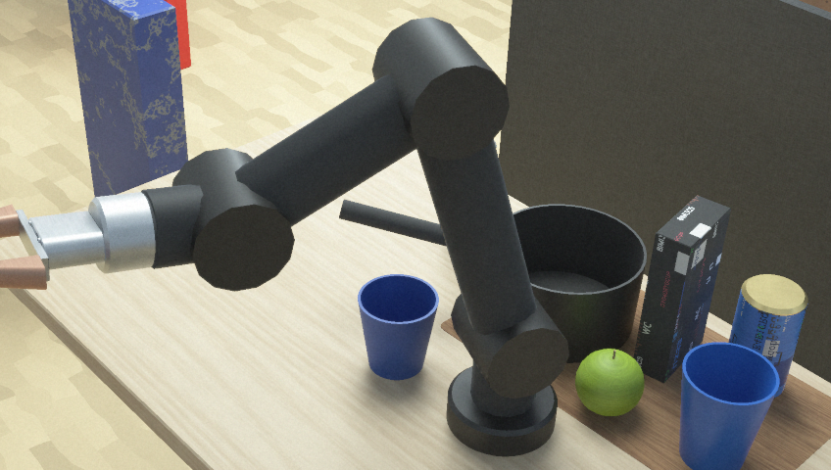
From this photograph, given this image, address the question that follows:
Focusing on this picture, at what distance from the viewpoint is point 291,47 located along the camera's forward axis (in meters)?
3.42

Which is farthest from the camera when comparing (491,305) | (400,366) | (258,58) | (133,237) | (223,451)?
(258,58)

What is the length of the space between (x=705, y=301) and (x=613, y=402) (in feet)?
0.56

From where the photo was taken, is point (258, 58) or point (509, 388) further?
point (258, 58)

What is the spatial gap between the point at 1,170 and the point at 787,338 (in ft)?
6.94

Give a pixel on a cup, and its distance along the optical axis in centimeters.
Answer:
(718,421), 112.8 centimeters

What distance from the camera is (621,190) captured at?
75.34 inches

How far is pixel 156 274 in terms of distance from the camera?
1.42 meters

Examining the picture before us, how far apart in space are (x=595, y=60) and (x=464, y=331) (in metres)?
0.81

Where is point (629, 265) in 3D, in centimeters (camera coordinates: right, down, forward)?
(24.1, 3.5, 137.2)

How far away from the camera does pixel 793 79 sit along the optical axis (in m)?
1.60

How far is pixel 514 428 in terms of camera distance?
1.18 metres

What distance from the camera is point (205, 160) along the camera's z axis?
3.319 feet

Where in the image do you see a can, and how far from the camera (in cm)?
[770, 320], 120.8 cm

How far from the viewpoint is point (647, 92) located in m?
1.80

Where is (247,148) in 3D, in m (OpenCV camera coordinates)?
(-0.229, -0.118, 1.659)

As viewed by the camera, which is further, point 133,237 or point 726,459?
point 726,459

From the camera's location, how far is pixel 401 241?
1.49 metres

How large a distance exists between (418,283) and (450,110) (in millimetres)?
370
